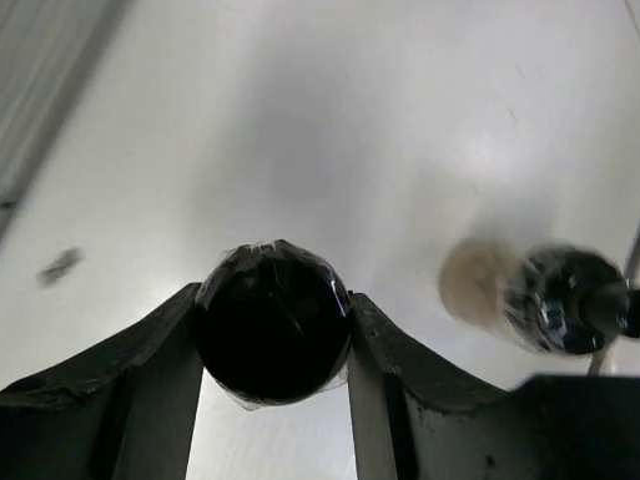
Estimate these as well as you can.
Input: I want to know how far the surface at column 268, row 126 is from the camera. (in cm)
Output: I'd estimate 32.8 centimeters.
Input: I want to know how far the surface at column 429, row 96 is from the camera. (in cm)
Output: I'd estimate 34.8 centimeters.
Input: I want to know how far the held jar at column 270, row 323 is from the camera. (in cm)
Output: I'd estimate 12.0 centimeters.
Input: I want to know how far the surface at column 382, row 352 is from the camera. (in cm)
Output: I'd estimate 9.2 centimeters.
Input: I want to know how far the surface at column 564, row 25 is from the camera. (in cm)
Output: I'd estimate 36.6 centimeters.
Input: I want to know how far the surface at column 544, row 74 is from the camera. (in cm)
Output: I'd estimate 36.4 centimeters.
